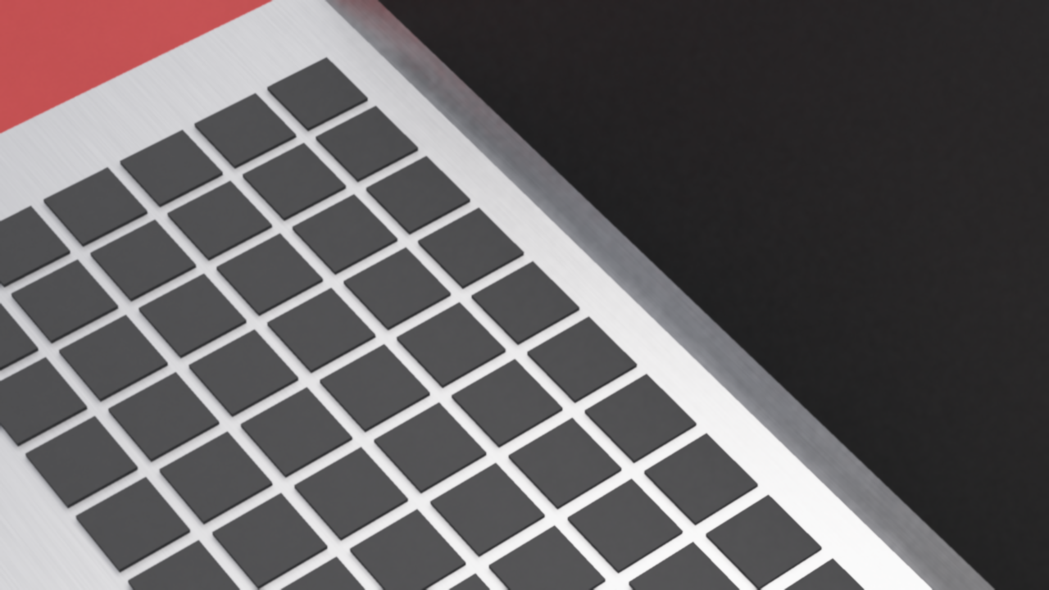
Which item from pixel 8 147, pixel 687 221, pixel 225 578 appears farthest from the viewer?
pixel 8 147

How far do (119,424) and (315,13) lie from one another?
124mm

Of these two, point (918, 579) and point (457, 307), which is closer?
point (918, 579)

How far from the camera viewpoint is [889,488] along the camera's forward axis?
54.4cm

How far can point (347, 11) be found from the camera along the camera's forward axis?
641 millimetres

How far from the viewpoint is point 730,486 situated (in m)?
0.554

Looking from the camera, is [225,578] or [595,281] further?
[595,281]

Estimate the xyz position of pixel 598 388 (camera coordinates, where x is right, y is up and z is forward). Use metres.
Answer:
(0.015, -0.019, 0.570)

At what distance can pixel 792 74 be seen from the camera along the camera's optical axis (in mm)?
555

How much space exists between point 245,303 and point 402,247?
3.6 cm

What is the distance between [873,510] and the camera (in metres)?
0.548

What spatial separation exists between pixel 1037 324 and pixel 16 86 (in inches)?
9.79

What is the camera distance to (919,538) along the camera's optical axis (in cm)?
54.1

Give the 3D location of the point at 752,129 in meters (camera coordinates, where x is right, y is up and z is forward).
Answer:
(0.045, 0.033, 0.563)

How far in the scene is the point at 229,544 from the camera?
0.543 metres

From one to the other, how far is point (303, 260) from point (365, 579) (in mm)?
82

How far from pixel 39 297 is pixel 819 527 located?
167mm

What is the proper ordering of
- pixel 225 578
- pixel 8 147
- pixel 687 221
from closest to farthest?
pixel 225 578 < pixel 687 221 < pixel 8 147

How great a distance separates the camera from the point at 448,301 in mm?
586

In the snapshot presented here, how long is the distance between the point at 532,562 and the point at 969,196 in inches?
4.25

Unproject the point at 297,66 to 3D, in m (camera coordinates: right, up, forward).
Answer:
(-0.051, 0.051, 0.631)

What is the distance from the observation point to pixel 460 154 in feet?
2.014
